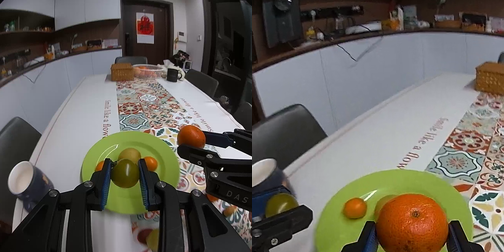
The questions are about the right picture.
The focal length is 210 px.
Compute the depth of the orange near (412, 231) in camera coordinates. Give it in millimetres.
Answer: ~94 mm
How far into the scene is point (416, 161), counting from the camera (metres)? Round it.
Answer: ~0.40 m
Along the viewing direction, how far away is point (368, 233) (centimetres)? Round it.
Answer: ~10 cm
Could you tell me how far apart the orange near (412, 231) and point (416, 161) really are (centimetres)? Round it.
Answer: ~31 cm
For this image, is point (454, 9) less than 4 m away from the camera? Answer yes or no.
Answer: yes
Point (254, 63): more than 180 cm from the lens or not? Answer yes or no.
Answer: no
